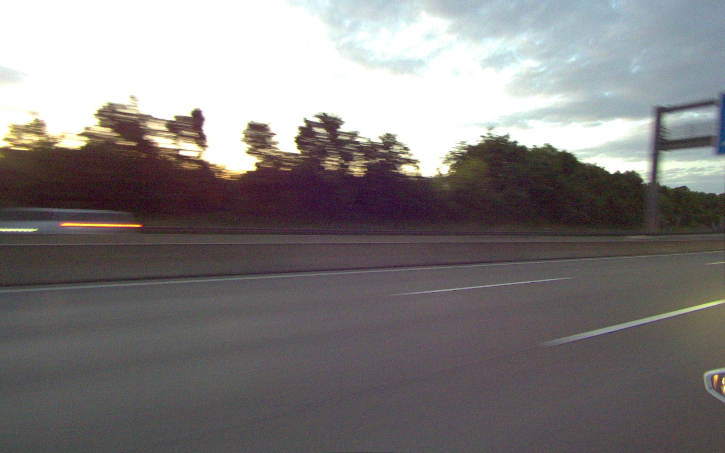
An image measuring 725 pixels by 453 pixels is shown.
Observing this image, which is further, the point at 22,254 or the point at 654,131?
the point at 654,131

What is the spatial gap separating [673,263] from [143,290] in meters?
20.7

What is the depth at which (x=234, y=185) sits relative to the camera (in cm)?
3649

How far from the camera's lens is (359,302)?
704 centimetres

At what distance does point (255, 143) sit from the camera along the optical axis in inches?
1415

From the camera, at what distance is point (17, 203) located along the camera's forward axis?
2853cm

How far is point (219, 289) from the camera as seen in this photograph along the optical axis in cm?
793

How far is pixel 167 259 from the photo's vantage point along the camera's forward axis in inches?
369

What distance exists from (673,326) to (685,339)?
0.82 m

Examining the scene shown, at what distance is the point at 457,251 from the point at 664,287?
658cm

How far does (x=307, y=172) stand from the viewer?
3866 cm

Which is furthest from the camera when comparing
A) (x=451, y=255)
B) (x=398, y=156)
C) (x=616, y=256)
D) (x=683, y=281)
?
(x=398, y=156)

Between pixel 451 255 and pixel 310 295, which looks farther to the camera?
pixel 451 255

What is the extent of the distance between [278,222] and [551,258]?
2475cm

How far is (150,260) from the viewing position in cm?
918

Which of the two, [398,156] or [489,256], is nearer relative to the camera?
[489,256]

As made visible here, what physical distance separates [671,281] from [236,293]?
39.3ft

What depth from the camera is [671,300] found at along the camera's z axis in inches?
317

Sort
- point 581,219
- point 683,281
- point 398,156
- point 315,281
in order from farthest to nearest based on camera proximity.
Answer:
point 581,219
point 398,156
point 683,281
point 315,281

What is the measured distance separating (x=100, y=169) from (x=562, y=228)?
199 feet

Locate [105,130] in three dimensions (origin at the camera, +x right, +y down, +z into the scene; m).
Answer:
(-23.42, -8.59, 33.56)

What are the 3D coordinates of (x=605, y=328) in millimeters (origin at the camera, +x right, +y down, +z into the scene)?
(3637, 1449, 5623)

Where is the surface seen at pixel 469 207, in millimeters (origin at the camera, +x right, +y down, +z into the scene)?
(14721, -2933, 52705)
